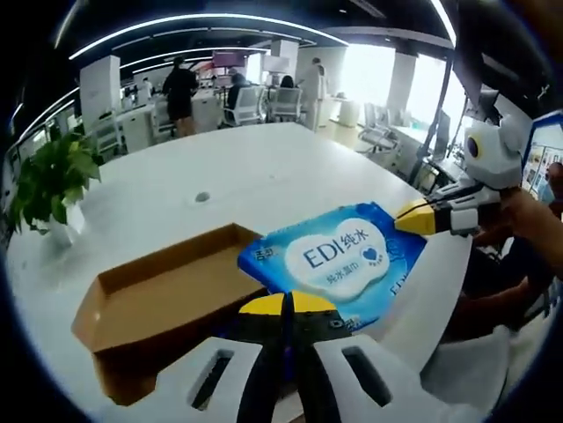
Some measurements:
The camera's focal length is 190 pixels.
What's the camera's distance to the spot at (252, 136) (metres)? Answer in JSON.

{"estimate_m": 0.84}

Which of these is closer to the viewer: the spot at (344, 107) or the spot at (334, 175)? Answer in JSON.

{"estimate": "spot at (334, 175)"}

Is the spot at (333, 63) nearer to the camera than the spot at (229, 276), or the other way round? Answer in JSON.

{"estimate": "spot at (229, 276)"}

How far is the spot at (260, 95) from where the picture was taken (metres)? Answer in JSON.

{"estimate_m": 2.35}

distance from camera to the spot at (412, 156) (metres)? Answer in JSON.

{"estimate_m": 2.05}

how far between the spot at (229, 276) and the spot at (344, 107)
Use metres. Answer in JSON.

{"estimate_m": 4.79}

